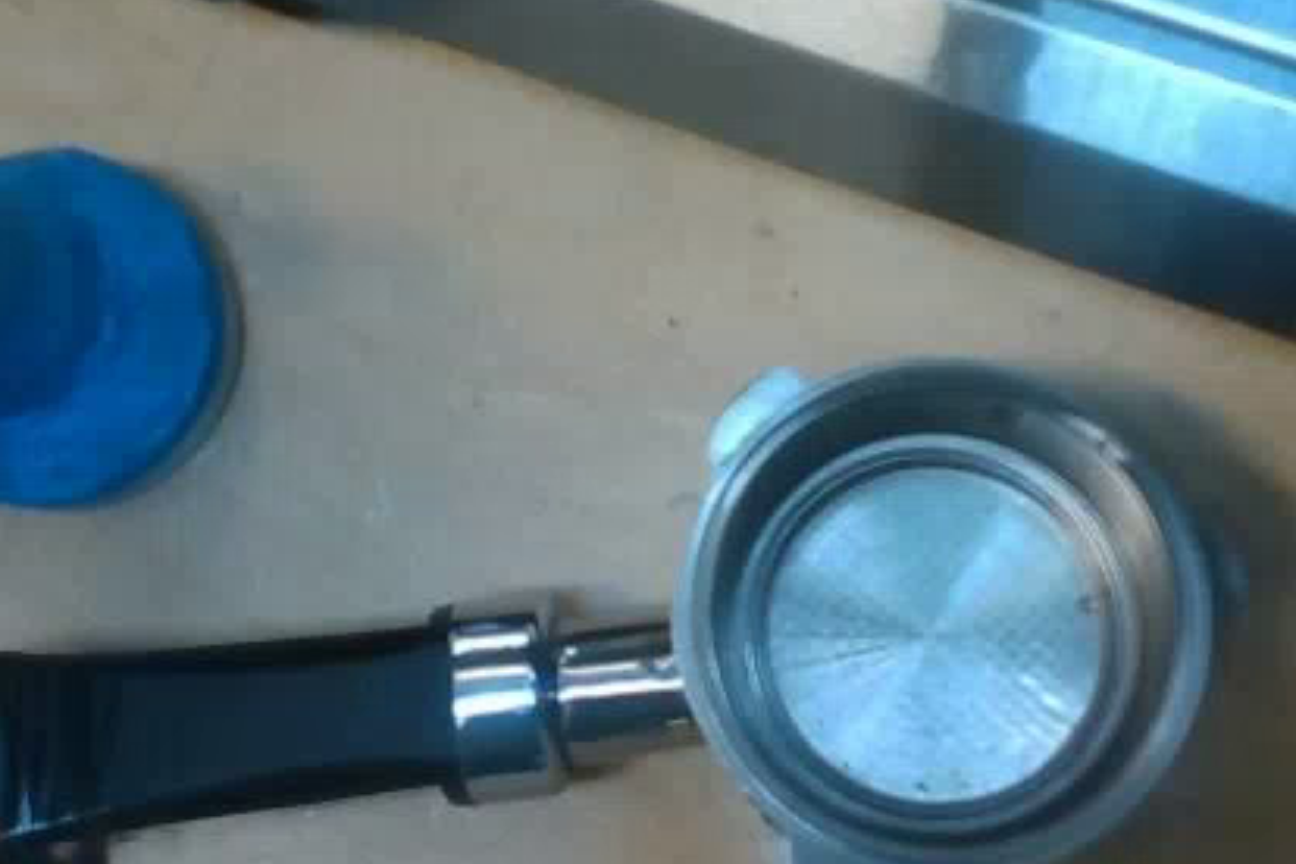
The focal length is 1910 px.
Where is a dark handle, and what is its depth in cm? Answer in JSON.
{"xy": [20, 746], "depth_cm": 24.0}
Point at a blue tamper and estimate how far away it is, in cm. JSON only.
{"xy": [32, 302], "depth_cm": 24.1}
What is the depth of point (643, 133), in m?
0.27
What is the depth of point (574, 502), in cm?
26.5
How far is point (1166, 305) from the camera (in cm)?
25.9
